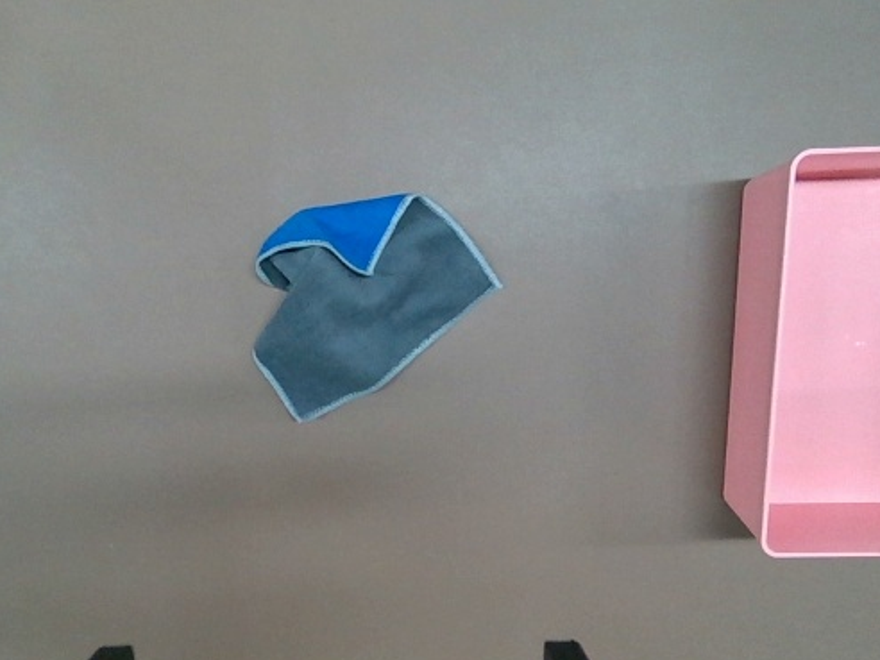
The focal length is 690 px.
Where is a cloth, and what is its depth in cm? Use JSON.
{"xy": [378, 274], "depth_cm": 62.4}
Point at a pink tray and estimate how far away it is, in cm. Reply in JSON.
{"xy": [843, 372], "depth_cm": 62.6}
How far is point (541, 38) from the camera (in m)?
0.590
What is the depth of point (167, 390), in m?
0.678
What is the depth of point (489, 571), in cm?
69.4
